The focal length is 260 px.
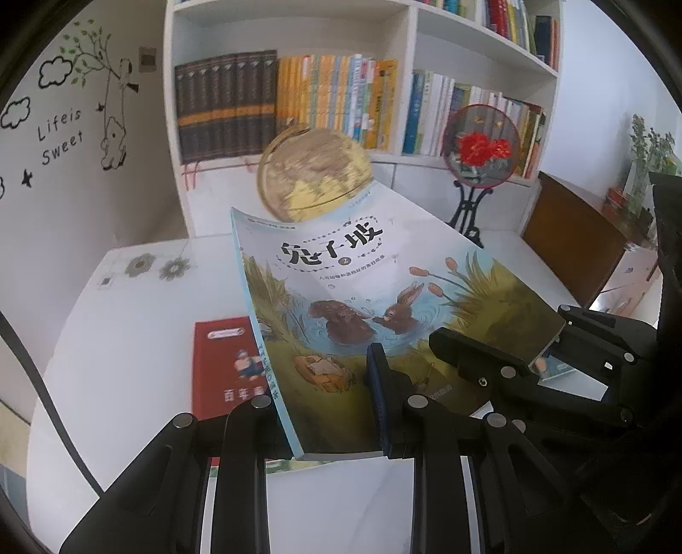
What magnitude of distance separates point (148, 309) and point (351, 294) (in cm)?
43.2

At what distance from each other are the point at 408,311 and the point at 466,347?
0.052 metres

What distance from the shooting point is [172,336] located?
364 millimetres

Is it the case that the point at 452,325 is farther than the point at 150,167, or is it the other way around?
the point at 150,167

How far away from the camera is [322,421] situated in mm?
83

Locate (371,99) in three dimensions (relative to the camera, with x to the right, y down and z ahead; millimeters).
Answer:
(75, -414, 478)

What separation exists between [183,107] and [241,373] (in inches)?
20.68

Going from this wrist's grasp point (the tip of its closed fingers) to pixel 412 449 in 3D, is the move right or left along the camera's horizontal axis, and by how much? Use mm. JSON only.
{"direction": "right", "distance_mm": 23}

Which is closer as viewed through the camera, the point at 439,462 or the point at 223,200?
the point at 439,462

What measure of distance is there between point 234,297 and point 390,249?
0.337 meters

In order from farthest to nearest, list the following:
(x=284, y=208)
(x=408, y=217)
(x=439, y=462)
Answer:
(x=284, y=208) → (x=408, y=217) → (x=439, y=462)

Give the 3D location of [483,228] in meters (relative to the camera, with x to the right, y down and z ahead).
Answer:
(0.451, -0.173, 0.712)

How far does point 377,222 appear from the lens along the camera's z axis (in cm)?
21.9

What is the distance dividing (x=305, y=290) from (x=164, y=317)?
374 millimetres

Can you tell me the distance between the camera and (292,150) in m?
0.363

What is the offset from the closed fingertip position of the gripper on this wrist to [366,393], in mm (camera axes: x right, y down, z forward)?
(13, 14, -21)

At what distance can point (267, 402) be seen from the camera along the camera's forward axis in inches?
3.13

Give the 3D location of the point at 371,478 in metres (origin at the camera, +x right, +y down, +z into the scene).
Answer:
(0.039, 0.226, 0.241)

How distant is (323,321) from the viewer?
0.474 feet

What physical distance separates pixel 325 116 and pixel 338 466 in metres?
0.627

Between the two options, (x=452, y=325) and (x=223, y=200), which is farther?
(x=223, y=200)

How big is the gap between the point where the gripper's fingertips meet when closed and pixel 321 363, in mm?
21

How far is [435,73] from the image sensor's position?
0.435 meters

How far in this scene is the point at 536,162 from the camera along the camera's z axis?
57.3cm

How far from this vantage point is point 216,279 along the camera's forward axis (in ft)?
1.554

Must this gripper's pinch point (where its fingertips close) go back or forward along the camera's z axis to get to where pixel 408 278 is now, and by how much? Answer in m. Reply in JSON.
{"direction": "forward", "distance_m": 0.045}

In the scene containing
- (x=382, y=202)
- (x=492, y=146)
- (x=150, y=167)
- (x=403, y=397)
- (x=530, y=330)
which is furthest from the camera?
(x=150, y=167)
